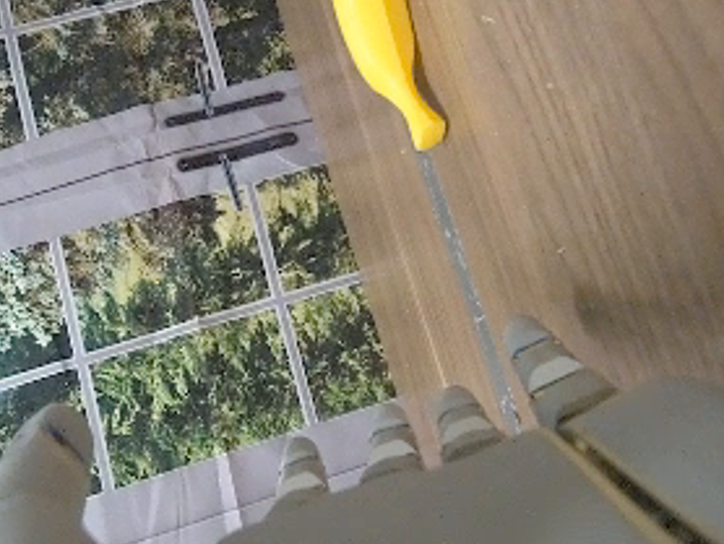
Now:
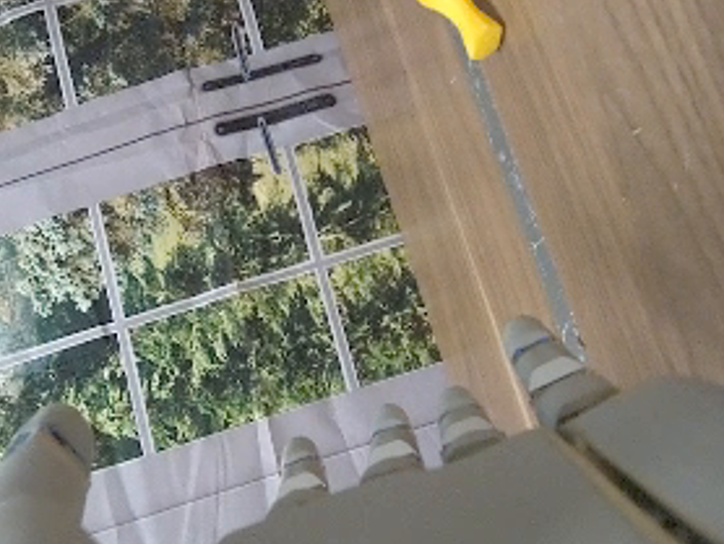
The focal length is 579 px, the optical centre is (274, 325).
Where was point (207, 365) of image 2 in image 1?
[167, 401]
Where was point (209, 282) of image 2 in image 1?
[170, 318]
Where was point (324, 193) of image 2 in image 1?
[285, 231]
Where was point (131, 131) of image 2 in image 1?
[93, 165]
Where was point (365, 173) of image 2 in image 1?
[325, 211]
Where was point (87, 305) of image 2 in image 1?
[47, 340]
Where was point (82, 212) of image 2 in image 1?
[42, 245]
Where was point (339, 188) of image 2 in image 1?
[300, 226]
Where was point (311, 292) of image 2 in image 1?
[271, 329]
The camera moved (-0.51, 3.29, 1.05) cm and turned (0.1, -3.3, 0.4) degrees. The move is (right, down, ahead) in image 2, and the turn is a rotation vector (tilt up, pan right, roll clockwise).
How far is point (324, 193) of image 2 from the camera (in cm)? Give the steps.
Same point in image 1: (285, 231)
Lens distortion: small, but non-square pixels can throw off triangulation
Depth ~ 56.5 cm
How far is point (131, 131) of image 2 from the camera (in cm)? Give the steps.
Same point in image 1: (93, 165)
Lens distortion: small, but non-square pixels can throw off triangulation
Depth ~ 58.0 cm
